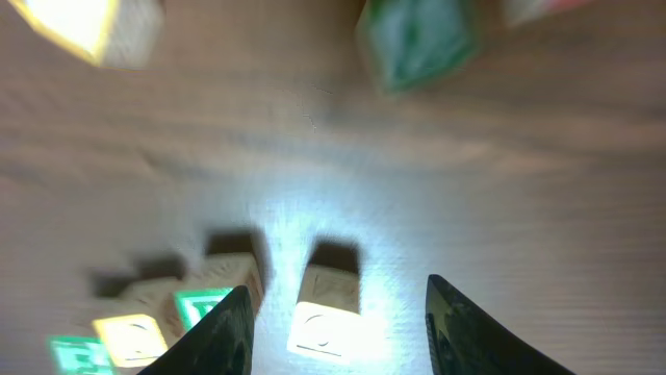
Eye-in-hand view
Input: How far do I need to slide sideways to line up with the green block at x=79, y=353? Measure in cm. Number only. Positive means right.
Output: -12.8
Input: In the wrist image, what vertical offset does the green block at x=79, y=353 have from the end effector's pointing axis? Measure in cm. Number only. Count down as positive.
Output: 7.8
Input: Along the approach direction, how far is the green block at x=79, y=353 past the fingertips? Measure in cm. Number only.
Output: 4.7
